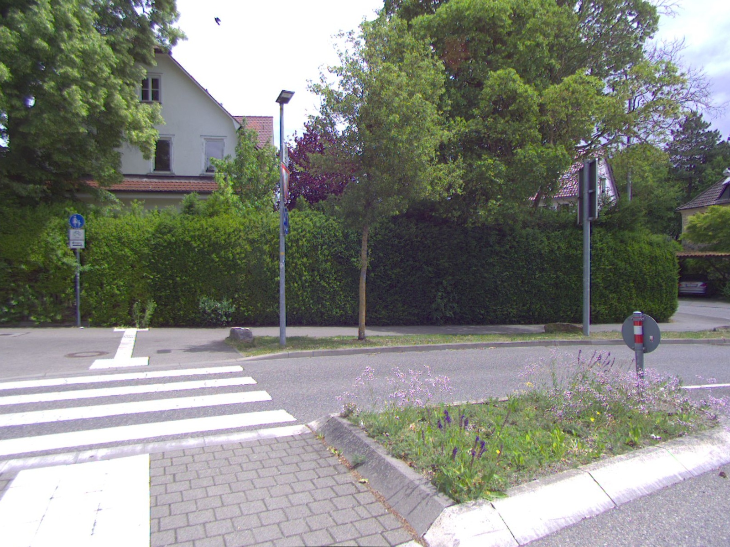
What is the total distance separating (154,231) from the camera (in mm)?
13275

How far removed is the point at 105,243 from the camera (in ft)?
42.5

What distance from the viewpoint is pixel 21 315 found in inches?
504

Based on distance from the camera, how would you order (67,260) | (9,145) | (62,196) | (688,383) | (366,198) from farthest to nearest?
(62,196) → (9,145) → (67,260) → (366,198) → (688,383)

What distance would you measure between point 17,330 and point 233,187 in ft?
26.8

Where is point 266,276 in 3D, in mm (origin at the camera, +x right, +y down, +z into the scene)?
(-3040, 76, 13788)

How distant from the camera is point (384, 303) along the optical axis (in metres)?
14.6

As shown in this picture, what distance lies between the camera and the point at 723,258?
30.3 metres

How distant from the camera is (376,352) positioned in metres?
8.82

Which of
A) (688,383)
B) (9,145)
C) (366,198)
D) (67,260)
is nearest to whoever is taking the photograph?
(688,383)

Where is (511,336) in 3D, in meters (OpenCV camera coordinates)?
(3.50, 1.44, 10.88)

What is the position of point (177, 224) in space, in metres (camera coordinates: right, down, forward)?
(-5.69, -1.44, 13.42)

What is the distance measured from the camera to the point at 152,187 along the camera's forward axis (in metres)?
18.3

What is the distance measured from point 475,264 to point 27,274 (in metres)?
13.7

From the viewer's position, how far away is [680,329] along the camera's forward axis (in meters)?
13.4

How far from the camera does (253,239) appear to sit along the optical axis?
1371cm

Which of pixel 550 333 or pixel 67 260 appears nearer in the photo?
pixel 550 333

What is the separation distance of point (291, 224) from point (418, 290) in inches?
180

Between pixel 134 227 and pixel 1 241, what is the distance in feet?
11.5

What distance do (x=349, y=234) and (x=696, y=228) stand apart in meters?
30.0

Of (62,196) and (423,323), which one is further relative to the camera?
(62,196)

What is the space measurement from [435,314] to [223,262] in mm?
6947

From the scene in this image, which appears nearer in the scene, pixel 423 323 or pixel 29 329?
pixel 29 329
